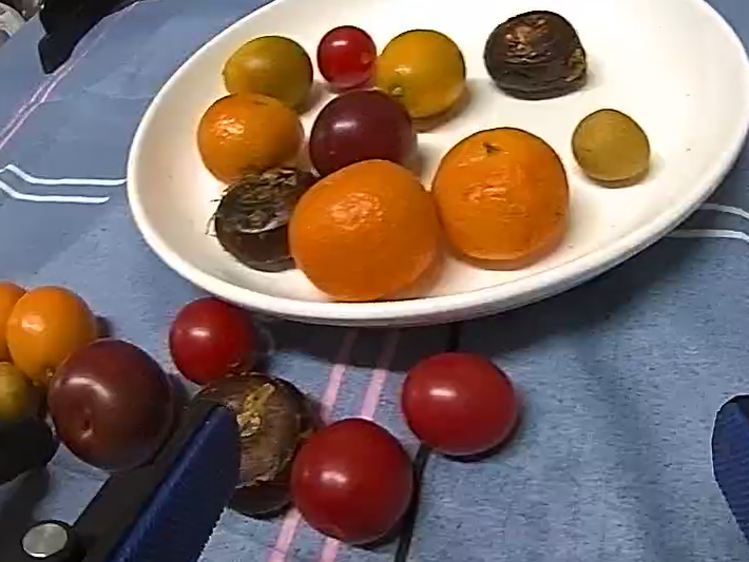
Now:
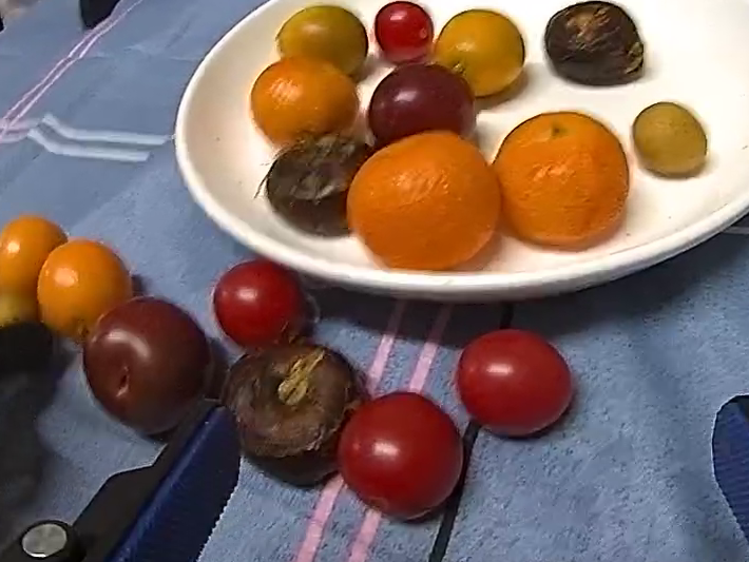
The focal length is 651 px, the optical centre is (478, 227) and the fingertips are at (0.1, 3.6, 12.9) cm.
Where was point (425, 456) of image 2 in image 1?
[373, 482]
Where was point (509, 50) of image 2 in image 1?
[448, 68]
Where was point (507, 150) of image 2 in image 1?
[444, 171]
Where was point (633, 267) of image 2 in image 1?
[576, 279]
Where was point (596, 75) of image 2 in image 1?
[537, 87]
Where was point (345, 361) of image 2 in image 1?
[297, 391]
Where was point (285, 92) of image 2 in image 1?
[229, 128]
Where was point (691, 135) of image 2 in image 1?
[633, 141]
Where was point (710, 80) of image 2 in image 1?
[653, 83]
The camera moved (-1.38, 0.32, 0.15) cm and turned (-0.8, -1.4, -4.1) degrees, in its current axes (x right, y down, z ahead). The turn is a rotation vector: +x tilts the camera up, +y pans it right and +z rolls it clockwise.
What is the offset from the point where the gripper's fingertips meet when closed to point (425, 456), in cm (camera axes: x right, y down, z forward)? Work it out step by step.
In image 1: (373, 482)
Lens distortion: too large to triangulate
Depth ≈ 14.5 cm
Right of the camera ≈ -1.2 cm
Down from the camera ≈ 5.3 cm
From the fingertips = (right, down, depth) - fingertips = (-1.2, 5.3, 14.5) - (0.1, 3.6, 12.9) = (-1.3, 1.7, 1.6) cm
Between the fingers? no
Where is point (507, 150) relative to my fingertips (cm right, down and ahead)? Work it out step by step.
In image 1: (444, 171)
Lens distortion: small
Without the rotation = (444, 171) rotated by (0.8, 1.4, 4.1) degrees = (464, 160)
Disparity in x = 464 - 507 = -43 px
Pixels from centre = 464 - 478 = -14 px
Depth = (focal length × move right - pixels from centre × move ahead) / disparity = (651 × (-1.38) - (-14) × 0.15) / (-43) = (-898.38 - (-2.1)) / (-43) = -896.28 / (-43) = 20.8 cm
Right of the camera = (x - centre x) × depth / focal length = (507 - 478) × 20.8 / 651 = 0.9 cm
Down from the camera = (y - centre y) × depth / focal length = (150 - 227) × 20.8 / 651 = -2.5 cm
From the fingertips = (right, down, depth) - fingertips = (0.9, -2.5, 20.8) - (0.1, 3.6, 12.9) = (0.8, -6.1, 7.9) cm
Between the fingers? no
